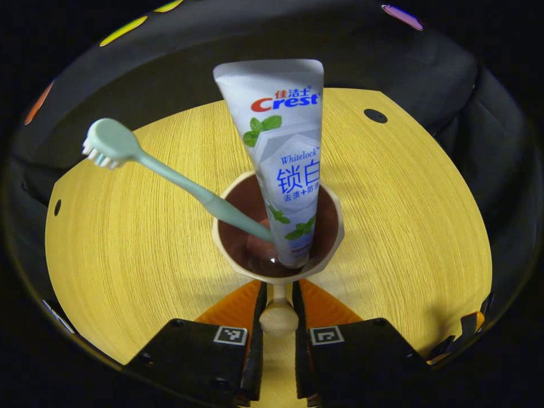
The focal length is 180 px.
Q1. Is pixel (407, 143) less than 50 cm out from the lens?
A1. Yes.

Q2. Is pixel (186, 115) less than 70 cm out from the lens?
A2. Yes.

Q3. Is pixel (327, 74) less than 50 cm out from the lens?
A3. Yes.

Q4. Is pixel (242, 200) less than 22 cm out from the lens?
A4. Yes.

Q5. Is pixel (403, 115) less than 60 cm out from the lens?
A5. Yes.

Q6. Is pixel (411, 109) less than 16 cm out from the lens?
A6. No.

